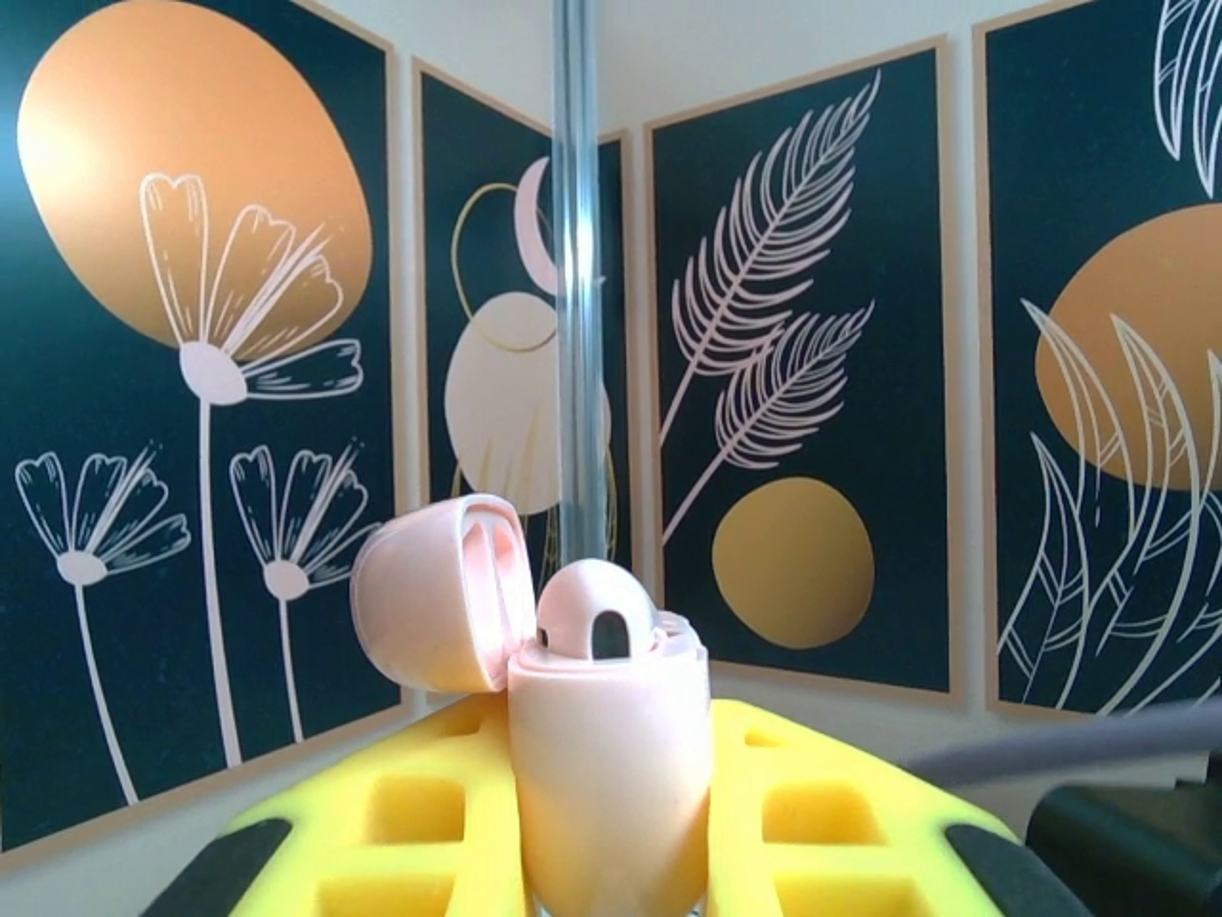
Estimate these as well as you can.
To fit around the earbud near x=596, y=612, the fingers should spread 1.2 cm.
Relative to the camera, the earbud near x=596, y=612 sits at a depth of 7.1 cm.
